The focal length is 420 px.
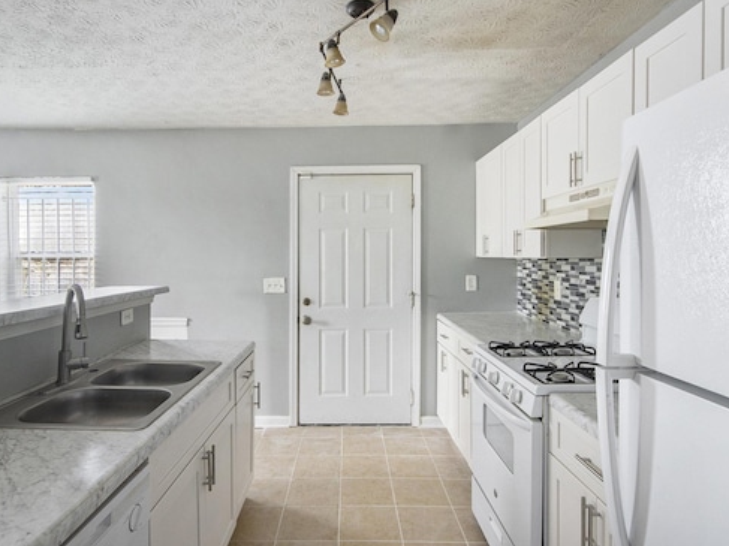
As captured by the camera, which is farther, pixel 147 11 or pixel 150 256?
pixel 150 256

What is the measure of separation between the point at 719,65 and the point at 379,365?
2.73 metres

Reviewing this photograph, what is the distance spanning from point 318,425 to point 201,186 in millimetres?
2173

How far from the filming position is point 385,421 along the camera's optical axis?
3.45 meters

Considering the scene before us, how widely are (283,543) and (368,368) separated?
5.15 ft

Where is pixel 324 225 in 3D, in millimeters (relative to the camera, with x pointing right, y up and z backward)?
(-338, 389, -3405)

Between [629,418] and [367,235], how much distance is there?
2658 mm

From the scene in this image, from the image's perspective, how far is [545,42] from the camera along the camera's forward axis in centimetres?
218

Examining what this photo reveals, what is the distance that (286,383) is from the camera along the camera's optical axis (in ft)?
11.3

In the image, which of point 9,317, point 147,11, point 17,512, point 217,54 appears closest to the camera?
point 17,512

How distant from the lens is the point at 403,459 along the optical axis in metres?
2.91

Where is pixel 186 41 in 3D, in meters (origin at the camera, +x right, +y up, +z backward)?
(-0.89, 1.15, -2.03)

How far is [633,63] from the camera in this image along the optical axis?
5.15 ft

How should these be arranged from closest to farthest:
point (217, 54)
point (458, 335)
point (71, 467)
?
point (71, 467) < point (217, 54) < point (458, 335)

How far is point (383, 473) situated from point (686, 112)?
8.25 feet

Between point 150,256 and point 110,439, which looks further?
point 150,256

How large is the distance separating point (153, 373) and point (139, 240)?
196 centimetres

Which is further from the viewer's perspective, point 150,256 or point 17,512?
point 150,256

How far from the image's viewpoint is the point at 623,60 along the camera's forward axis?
1.64 metres

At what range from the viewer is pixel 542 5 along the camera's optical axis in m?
1.84

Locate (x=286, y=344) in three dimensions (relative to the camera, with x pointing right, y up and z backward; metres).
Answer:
(-0.65, -0.58, -3.43)

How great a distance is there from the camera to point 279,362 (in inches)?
135

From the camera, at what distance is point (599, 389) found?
0.92 metres
